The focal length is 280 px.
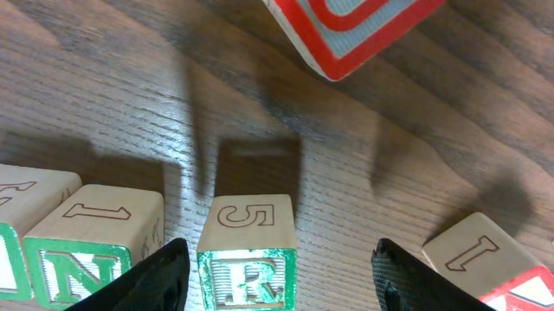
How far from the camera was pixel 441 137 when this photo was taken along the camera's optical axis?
104 millimetres

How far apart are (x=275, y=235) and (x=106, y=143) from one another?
2.70 inches

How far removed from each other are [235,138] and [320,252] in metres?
0.064

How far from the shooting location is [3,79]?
3.56 inches

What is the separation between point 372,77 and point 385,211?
0.056 metres

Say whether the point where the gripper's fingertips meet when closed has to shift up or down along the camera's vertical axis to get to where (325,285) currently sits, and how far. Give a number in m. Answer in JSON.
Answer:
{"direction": "down", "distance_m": 0.028}

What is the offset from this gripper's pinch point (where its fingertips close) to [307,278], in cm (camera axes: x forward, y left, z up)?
(3.5, -1.4, -2.3)

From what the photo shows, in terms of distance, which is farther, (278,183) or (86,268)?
(278,183)

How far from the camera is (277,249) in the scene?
84mm

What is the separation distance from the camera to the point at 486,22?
0.089m

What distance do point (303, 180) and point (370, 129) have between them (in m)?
0.031

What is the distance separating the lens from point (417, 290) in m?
0.066

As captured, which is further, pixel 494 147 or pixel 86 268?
pixel 494 147

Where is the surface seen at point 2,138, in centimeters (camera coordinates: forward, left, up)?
(9.8, 9.7, 0.6)

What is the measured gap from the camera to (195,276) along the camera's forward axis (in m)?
0.127

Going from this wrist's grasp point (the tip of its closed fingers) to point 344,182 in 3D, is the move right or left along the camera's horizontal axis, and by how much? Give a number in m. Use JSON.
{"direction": "right", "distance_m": 0.026}

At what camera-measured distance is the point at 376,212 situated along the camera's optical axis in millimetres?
117

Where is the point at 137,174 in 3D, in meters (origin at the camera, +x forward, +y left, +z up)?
(0.105, 0.053, -0.007)

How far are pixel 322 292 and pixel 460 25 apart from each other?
0.401ft

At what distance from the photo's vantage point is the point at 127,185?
10.7 centimetres

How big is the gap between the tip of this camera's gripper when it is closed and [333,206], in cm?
3.3

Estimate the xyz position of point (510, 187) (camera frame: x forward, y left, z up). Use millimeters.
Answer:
(114, -95, -13)

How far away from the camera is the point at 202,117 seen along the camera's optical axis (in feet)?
0.321

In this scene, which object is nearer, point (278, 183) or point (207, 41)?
point (207, 41)
